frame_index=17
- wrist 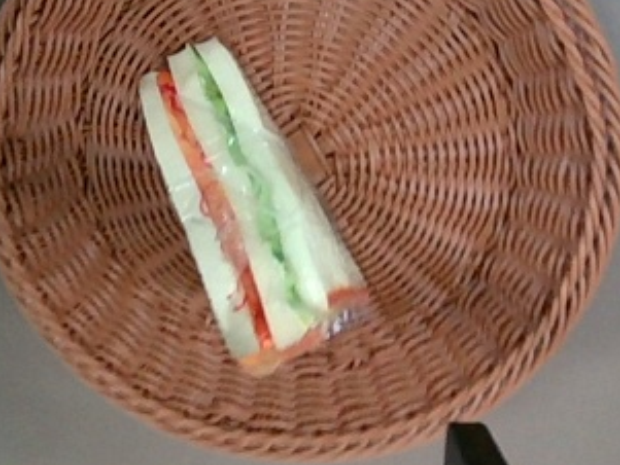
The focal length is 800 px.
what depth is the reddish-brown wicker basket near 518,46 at 0.354 m
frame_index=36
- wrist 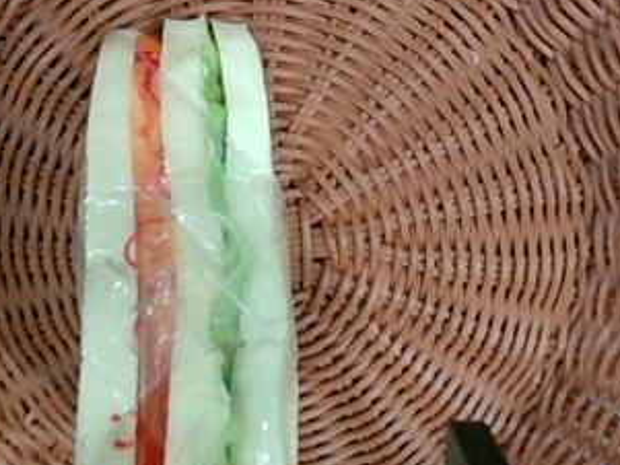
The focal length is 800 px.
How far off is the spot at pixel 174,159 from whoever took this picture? 0.208 m
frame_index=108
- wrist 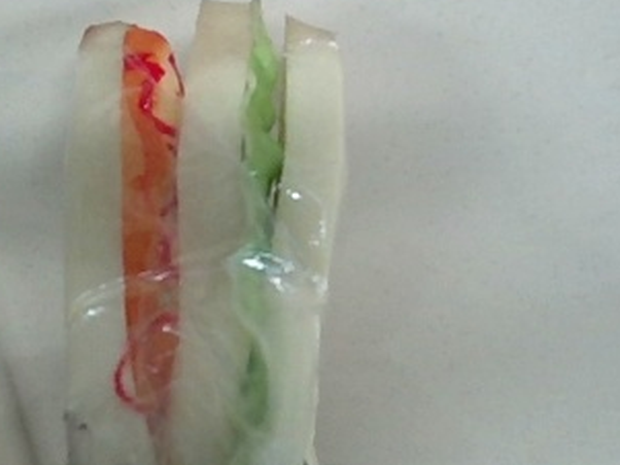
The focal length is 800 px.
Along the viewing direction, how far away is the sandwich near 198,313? 0.114 m
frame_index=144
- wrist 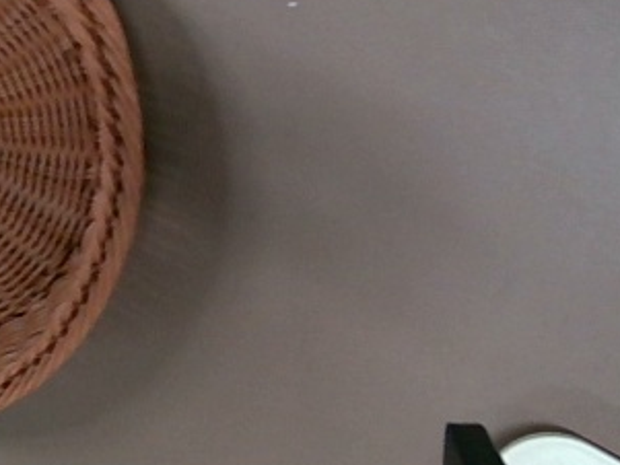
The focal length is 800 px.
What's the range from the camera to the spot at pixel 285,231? 0.402 m
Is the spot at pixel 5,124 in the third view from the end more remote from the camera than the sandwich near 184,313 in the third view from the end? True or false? True
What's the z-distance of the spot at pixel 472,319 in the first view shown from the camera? 0.406 m
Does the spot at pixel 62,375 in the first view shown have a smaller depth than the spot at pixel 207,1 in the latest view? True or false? False
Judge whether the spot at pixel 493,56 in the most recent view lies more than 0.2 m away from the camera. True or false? True
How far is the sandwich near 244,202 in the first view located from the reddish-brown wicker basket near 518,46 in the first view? 0.142 m
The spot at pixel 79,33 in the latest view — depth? 0.342 m
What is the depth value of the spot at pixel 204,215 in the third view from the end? 0.200 m
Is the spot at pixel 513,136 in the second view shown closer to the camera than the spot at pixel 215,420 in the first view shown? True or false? True
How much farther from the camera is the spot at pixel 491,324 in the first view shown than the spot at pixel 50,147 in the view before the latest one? 0.187 m
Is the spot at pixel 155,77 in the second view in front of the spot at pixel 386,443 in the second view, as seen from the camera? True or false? True
